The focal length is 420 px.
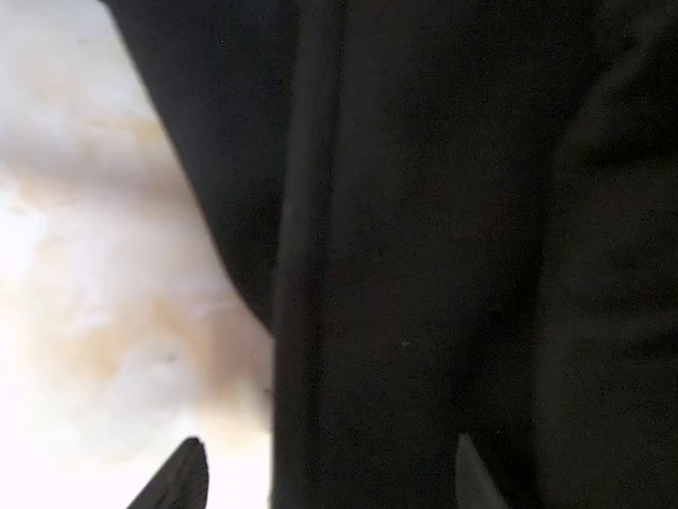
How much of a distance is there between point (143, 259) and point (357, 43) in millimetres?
78

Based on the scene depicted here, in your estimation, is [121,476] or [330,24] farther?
[121,476]

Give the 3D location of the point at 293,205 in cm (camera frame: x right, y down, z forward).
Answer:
(-1.0, -1.0, 8.8)

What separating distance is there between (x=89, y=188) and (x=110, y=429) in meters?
0.06

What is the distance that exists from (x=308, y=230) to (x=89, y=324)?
0.217 ft

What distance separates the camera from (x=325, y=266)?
88mm

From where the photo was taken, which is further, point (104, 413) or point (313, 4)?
point (104, 413)

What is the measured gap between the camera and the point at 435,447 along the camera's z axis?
9.3 centimetres

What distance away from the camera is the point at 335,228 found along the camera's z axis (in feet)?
0.28

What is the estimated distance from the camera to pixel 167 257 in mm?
118

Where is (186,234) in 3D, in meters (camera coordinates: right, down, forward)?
(-0.043, -0.006, 0.120)

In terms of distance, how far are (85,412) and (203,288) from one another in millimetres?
41

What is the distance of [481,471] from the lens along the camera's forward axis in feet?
0.27

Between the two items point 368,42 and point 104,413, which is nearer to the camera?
point 368,42

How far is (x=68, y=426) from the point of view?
11.0cm

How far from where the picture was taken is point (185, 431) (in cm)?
12.3

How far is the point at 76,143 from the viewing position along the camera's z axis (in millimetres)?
105

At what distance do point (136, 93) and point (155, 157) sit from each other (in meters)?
0.02

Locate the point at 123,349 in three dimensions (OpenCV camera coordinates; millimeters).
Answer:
(-58, 23, 114)

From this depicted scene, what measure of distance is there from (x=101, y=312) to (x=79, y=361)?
12mm

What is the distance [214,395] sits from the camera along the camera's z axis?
0.13m
